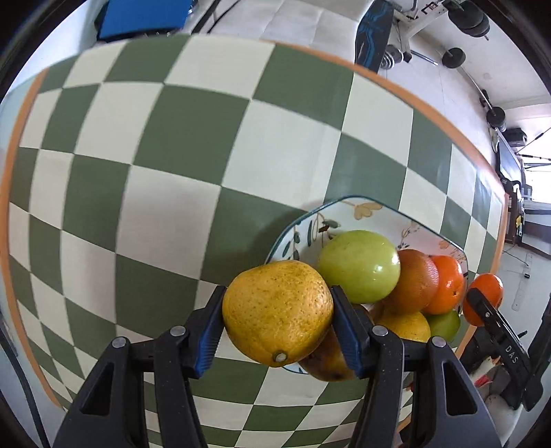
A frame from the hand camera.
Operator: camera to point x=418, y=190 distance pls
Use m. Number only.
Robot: 0.183
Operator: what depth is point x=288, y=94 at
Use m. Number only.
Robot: 0.148
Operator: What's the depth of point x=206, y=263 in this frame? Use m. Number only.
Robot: 0.158
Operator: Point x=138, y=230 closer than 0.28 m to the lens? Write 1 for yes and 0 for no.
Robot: 1
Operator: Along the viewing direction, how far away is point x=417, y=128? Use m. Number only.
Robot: 0.174
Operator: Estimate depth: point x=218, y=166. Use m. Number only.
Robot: 0.149
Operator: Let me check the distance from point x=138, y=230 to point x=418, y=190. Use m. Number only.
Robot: 0.266
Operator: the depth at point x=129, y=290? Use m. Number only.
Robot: 0.149
